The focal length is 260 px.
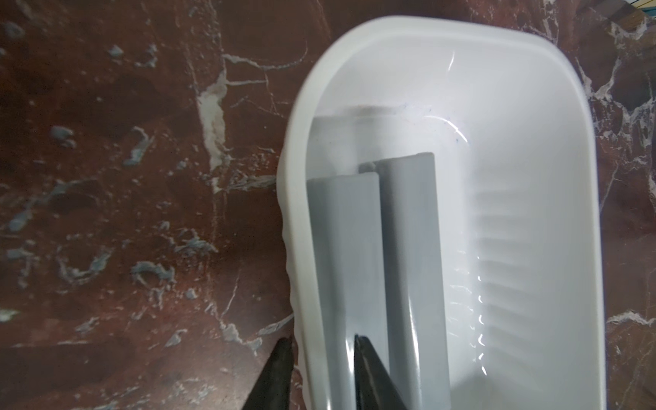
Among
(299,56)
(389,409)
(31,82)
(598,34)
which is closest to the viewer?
(389,409)

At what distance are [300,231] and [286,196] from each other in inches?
0.40

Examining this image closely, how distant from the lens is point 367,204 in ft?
0.37

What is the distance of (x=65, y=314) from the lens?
10.1cm

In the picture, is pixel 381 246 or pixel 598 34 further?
pixel 598 34

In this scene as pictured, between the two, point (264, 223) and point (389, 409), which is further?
point (264, 223)

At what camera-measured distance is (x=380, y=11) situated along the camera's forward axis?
15.7cm

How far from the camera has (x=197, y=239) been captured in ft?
0.39

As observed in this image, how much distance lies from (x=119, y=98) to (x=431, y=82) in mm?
150

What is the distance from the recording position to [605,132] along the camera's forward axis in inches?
10.80

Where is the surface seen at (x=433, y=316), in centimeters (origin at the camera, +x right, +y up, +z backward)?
(5.4, -5.4, -13.5)

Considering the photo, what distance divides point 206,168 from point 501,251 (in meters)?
0.19

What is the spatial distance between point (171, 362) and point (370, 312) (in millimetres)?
94

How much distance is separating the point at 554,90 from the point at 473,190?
0.07m

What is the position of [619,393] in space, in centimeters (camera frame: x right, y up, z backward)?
(33.3, -20.2, -30.4)

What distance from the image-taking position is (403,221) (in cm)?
12.3

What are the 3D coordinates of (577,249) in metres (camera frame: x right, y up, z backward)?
(0.137, -0.023, -0.145)

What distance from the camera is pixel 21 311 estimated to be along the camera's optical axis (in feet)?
0.31

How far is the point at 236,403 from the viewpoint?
0.13m

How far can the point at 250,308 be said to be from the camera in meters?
0.13

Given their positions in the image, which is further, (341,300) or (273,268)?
(273,268)

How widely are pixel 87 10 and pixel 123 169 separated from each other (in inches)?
2.40

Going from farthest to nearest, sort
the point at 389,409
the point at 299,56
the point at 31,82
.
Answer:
the point at 299,56 → the point at 31,82 → the point at 389,409
